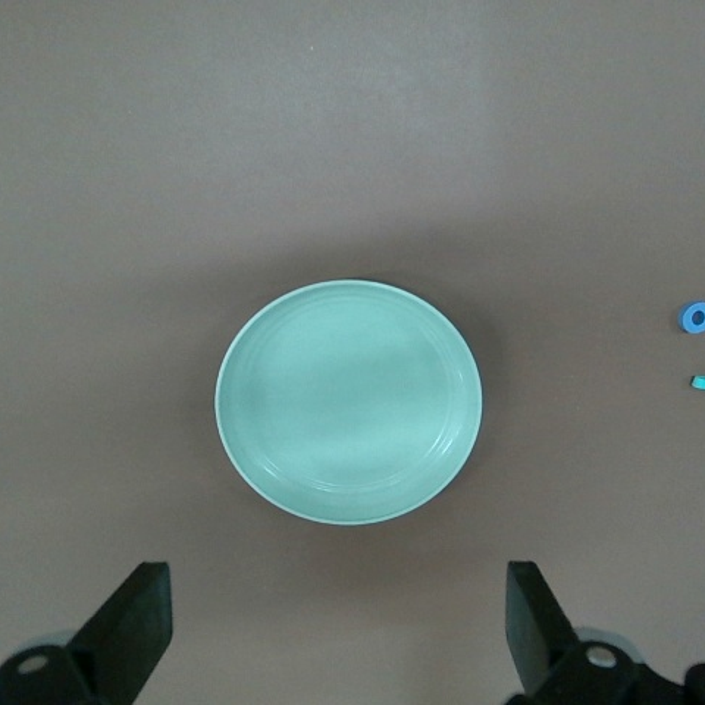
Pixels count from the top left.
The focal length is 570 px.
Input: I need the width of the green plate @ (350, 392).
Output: Edge to edge, the green plate @ (350, 392) spans 197 mm.
